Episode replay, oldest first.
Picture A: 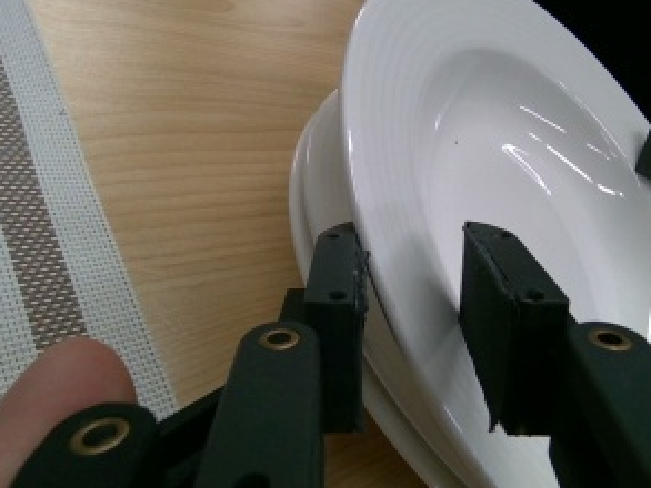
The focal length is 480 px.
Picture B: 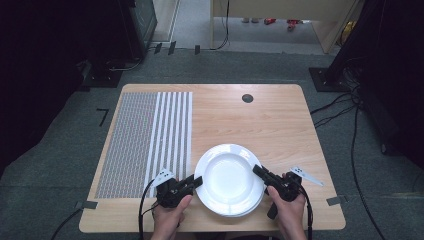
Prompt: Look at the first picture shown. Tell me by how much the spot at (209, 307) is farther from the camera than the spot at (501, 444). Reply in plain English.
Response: Relative to the camera, the spot at (209, 307) is deeper than the spot at (501, 444) by 59 millimetres.

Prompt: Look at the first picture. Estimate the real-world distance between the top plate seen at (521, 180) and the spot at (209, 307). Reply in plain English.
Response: In the real scene, the top plate seen at (521, 180) and the spot at (209, 307) are separated by 135 millimetres, point to point.

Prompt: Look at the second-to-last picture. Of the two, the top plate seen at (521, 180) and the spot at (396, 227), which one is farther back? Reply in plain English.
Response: Depth comparison of the top plate seen at (521, 180) and the spot at (396, 227): the farther is the top plate seen at (521, 180).

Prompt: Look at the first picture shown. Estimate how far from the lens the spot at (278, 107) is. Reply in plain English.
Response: From the lens, the spot at (278, 107) is about 233 millimetres away.

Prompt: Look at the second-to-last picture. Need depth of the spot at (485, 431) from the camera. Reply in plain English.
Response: Looking through the camera, the spot at (485, 431) is about 90 millimetres away.

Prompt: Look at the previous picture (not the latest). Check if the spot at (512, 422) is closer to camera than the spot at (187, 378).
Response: yes

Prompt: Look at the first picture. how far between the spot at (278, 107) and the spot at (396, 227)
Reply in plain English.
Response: distance from the spot at (278, 107) to the spot at (396, 227) is roughly 153 millimetres

